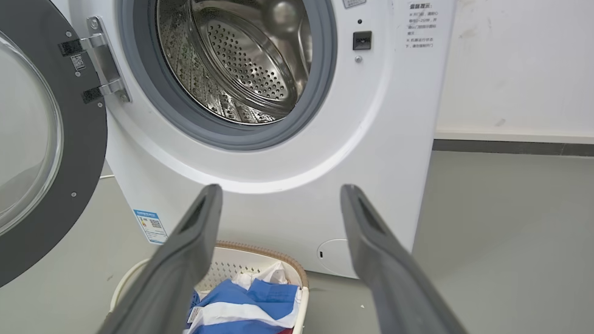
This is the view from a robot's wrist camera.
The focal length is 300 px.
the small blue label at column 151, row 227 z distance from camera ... 70 cm
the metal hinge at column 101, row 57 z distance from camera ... 47 cm
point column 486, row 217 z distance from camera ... 78 cm
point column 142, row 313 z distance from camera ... 6 cm
